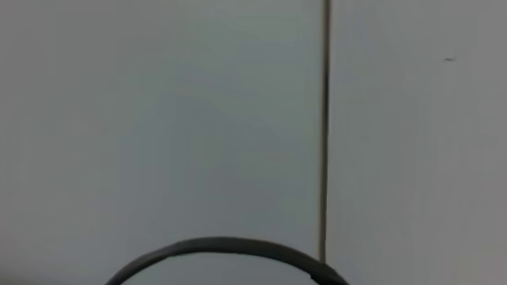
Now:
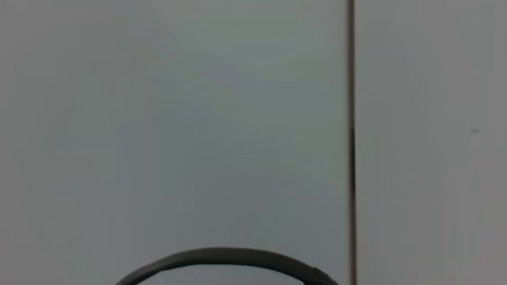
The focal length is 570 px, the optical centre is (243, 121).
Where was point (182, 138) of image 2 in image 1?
[158, 64]
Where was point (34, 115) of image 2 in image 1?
[7, 38]
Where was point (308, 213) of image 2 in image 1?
[281, 142]
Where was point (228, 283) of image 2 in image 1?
[202, 209]
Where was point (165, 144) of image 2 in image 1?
[140, 71]
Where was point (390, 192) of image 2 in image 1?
[363, 122]
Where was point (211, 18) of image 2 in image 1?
out of view
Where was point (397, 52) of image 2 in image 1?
out of view
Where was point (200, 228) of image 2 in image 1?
[175, 156]
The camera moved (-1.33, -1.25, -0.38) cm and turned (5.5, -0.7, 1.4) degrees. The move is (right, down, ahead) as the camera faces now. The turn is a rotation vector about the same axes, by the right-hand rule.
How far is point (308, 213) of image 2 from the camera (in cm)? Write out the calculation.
Match in image 1: (281, 142)
Lens distortion: small
With the camera's turn undone = (281, 142) rotated by (-5.5, 0.7, -1.4) degrees = (290, 196)
Shift in x = 290 - 308 = -18 px
Pixels from centre = 290 - 243 = 47 px
Depth = (focal length * move right - pixels from centre * move ahead) / shift = (570 * (-1.33) - 47 * (-0.38)) / (-18) = (-758.1 - (-17.86)) / (-18) = -740.24 / (-18) = 41.1 cm
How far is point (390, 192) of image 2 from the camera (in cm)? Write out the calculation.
Match in image 1: (363, 122)
Lens distortion: small
With the camera's turn undone = (363, 122) rotated by (-5.5, 0.7, -1.4) degrees = (372, 174)
Shift in x = 372 - 390 = -18 px
Pixels from centre = 372 - 243 = 129 px
Depth = (focal length * move right - pixels from centre * move ahead) / shift = (570 * (-1.33) - 129 * (-0.38)) / (-18) = (-758.1 - (-49.02)) / (-18) = -709.08 / (-18) = 39.4 cm
